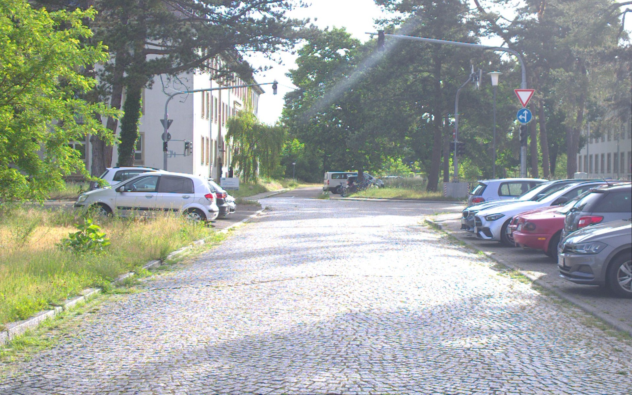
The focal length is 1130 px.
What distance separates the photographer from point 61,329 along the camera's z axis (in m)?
11.5

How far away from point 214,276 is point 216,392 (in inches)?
358

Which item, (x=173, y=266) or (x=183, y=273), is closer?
(x=183, y=273)

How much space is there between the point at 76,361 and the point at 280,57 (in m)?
40.5

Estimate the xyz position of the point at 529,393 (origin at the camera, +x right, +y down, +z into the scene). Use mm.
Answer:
(1545, 1422, 8086)

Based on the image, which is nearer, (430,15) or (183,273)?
(183,273)

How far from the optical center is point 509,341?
34.8 feet

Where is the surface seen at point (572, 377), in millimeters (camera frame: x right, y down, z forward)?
(2038, 1441, 8886)

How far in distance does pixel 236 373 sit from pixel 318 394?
104cm

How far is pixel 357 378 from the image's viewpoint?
8.48 m

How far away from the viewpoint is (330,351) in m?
9.68

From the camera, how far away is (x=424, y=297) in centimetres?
1428

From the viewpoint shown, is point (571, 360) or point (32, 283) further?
point (32, 283)

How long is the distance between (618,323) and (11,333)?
6.54m

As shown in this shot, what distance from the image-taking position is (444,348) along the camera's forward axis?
1013 centimetres

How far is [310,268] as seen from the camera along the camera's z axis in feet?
59.4

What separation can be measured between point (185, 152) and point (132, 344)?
68.9 meters

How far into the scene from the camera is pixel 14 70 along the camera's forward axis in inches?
1104

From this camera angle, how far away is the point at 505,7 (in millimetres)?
75054

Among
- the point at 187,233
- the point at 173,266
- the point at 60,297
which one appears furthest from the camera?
the point at 187,233

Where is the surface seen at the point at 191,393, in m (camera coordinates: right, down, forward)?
(-0.86, 1.39, 7.92)

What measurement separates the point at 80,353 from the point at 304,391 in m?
2.77

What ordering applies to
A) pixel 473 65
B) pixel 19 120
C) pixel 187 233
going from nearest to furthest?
pixel 187 233 → pixel 19 120 → pixel 473 65
